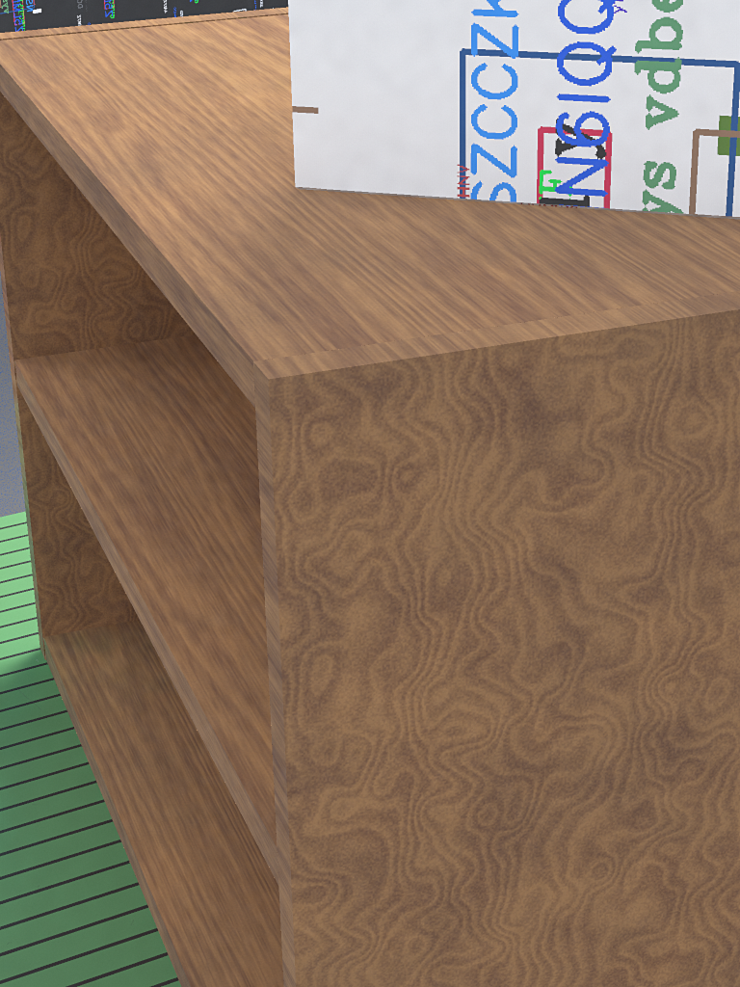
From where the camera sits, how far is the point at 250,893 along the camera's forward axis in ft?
2.30

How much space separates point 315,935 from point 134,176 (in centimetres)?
23.3

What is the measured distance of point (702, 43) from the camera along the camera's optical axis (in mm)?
515

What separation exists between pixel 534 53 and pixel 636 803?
20.5 centimetres

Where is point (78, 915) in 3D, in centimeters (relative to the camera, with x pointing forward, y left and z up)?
(71.2, 10.7, -15.5)

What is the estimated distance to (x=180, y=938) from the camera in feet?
2.23

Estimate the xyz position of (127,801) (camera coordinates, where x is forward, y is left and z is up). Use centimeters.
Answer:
(75.7, 9.5, -12.0)

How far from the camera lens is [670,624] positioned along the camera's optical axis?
496 mm

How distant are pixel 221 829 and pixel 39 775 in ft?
0.32

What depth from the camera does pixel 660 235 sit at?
1.707 feet

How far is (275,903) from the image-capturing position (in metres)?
0.70

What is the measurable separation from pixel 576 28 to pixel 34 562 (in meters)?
0.43

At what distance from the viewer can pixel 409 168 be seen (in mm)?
554

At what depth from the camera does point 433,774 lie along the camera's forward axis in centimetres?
48.9

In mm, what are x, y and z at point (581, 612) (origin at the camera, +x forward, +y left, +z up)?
(485, -53, -30)

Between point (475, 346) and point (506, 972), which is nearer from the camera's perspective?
point (475, 346)

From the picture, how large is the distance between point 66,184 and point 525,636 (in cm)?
39.2

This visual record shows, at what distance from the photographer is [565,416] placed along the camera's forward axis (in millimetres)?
460

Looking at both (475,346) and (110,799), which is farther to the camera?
(110,799)

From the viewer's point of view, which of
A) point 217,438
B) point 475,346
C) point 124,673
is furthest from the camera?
point 124,673

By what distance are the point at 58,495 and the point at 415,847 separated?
0.40 m

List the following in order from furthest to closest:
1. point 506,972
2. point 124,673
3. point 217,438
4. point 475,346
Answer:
point 124,673
point 217,438
point 506,972
point 475,346
